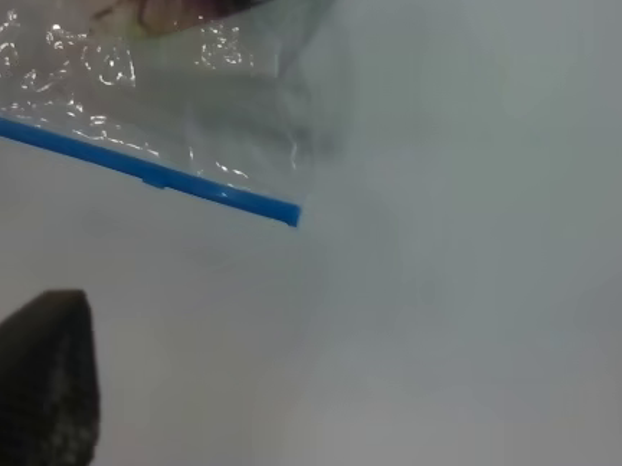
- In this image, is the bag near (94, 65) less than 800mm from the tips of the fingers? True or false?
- true
